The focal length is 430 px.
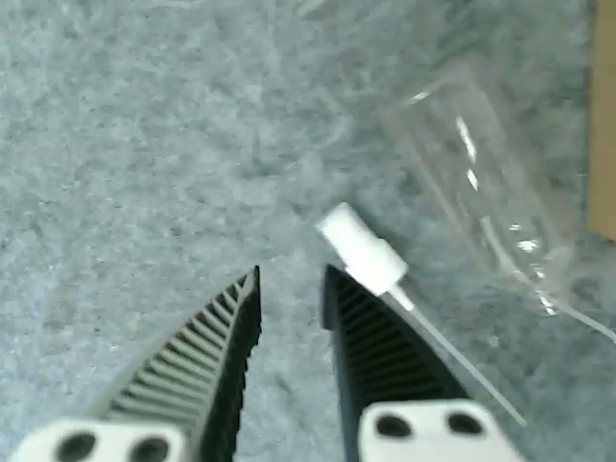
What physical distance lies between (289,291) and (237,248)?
0.103 feet

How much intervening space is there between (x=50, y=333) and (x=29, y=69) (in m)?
0.12

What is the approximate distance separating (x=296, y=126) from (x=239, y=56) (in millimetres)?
36

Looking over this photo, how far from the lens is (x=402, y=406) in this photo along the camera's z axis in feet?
0.26

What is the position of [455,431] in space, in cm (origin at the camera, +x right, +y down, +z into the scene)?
(2.6, 3.4, 7.6)

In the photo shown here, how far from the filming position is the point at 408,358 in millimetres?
95

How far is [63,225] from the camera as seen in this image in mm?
201

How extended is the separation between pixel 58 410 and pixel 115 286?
0.08 meters

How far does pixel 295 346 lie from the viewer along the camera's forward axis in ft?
0.69

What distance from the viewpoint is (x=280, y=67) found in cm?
17.9

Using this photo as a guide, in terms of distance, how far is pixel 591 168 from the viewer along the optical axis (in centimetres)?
18.2

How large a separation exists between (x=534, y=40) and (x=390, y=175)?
2.98 inches

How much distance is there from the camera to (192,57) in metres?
0.18

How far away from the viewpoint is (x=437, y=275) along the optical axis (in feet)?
0.65

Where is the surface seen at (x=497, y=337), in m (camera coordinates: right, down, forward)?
(0.090, 0.048, 0.206)

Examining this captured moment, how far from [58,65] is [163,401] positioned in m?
0.16

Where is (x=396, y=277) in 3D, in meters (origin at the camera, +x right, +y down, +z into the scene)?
(0.037, 0.018, 0.180)

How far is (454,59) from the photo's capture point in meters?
0.17
